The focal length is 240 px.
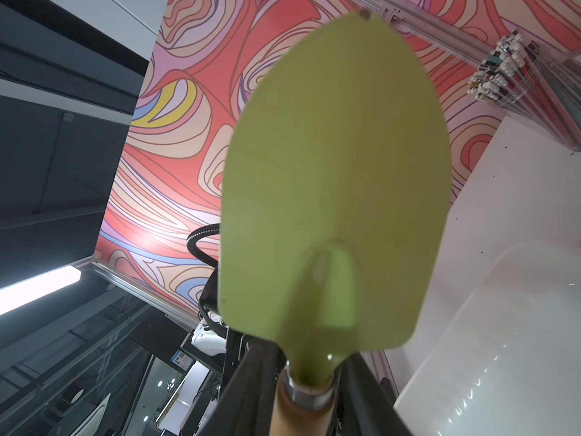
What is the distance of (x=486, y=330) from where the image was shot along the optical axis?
33.3 cm

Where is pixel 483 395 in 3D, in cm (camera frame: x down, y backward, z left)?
(22.8, -32.5, -26.8)

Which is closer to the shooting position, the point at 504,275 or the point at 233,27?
the point at 504,275

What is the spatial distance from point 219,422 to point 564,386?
0.384 meters

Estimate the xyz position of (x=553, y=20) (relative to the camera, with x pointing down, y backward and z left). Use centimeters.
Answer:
(-35.5, -45.0, -51.1)

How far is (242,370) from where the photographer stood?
0.259 feet

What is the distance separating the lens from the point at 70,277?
0.732 meters

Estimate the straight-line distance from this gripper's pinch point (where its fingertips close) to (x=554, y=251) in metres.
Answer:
0.331

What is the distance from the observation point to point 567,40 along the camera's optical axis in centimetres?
46.4

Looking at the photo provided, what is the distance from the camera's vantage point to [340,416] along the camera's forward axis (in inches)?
3.51

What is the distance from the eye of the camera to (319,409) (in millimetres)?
84

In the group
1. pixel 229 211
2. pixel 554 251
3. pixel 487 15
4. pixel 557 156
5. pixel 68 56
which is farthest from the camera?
pixel 68 56

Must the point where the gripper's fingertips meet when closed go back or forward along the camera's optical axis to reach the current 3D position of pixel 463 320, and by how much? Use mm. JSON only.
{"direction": "forward", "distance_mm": 239}

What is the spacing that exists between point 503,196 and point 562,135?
13.4 cm

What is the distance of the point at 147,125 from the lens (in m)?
0.747

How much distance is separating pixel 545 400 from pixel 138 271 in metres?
0.968

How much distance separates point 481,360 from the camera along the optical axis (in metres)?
0.346

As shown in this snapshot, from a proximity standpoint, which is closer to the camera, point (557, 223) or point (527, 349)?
point (527, 349)

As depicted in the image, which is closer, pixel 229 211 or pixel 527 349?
pixel 229 211

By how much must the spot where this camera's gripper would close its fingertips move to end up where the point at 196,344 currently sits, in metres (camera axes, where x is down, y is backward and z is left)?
(0.169, -0.369, 0.180)

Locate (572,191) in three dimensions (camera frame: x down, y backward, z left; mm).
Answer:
(-35, -335, -408)

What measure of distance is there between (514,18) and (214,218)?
2.793 feet

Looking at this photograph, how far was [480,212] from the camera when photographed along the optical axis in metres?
0.500

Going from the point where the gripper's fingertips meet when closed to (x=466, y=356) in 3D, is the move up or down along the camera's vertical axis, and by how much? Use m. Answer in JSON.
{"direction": "down", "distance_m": 0.138}

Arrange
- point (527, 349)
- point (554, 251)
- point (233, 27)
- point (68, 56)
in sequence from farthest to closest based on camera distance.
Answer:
point (68, 56) > point (233, 27) > point (527, 349) > point (554, 251)

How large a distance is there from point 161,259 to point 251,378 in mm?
841
